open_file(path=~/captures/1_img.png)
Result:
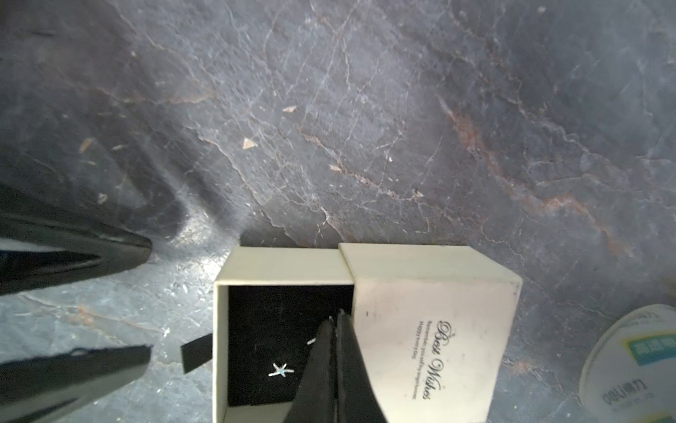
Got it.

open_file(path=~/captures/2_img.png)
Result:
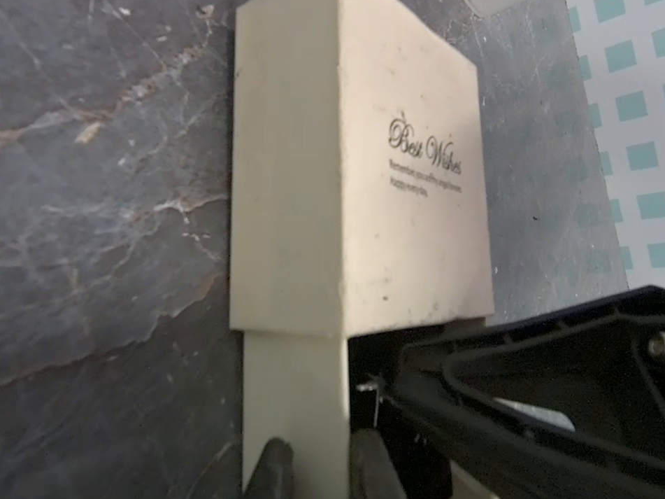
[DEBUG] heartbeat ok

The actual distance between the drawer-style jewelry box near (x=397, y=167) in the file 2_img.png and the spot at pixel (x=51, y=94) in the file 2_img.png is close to 7.8 cm.
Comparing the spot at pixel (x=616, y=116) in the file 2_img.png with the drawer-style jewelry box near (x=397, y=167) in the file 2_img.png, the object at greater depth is the spot at pixel (x=616, y=116) in the file 2_img.png.
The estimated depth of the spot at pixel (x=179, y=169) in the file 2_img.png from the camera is 10.7 cm.
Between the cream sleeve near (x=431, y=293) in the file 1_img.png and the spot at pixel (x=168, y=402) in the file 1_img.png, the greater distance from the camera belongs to the spot at pixel (x=168, y=402) in the file 1_img.png.
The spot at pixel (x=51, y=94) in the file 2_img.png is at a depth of 8.6 cm.
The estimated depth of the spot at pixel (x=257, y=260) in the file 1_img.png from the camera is 10.7 cm.
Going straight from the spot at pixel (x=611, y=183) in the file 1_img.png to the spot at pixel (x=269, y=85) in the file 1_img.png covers 21.3 cm.
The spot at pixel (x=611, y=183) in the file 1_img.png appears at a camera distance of 15.0 cm.
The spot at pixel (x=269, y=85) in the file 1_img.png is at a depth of 10.7 cm.
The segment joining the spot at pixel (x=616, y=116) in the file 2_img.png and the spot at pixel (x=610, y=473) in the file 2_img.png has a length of 61.4 cm.
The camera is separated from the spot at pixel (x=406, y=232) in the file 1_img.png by 13.3 cm.
